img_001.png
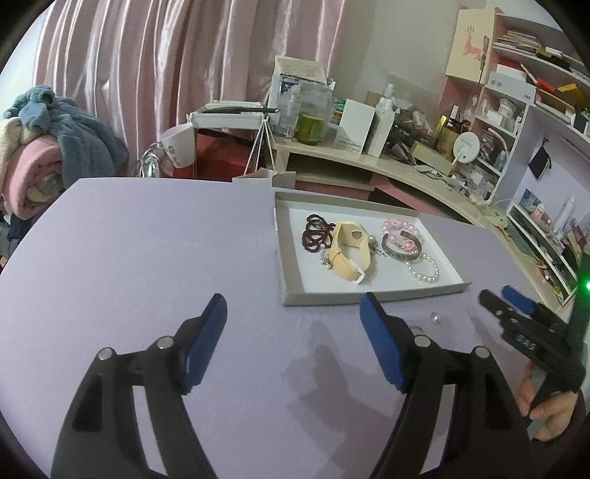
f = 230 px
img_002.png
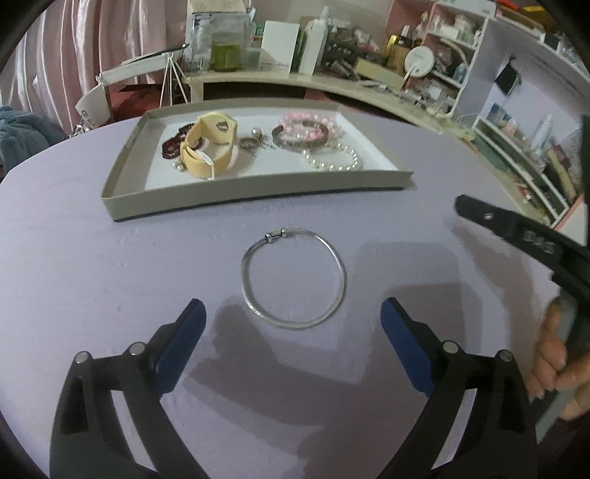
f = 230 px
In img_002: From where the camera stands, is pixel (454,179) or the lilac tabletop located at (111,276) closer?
The lilac tabletop located at (111,276).
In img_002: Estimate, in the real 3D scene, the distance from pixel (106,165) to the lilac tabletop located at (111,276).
Approximately 165 millimetres.
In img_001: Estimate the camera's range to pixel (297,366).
Approximately 180 millimetres.
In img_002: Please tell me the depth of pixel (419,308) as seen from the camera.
Approximately 147 millimetres.
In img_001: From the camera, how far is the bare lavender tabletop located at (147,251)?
Approximately 240 millimetres.
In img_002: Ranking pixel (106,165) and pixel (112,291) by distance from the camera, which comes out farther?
Pixel (106,165).
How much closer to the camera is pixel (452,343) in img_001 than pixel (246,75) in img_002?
305 millimetres.
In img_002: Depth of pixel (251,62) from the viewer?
Approximately 547 millimetres.
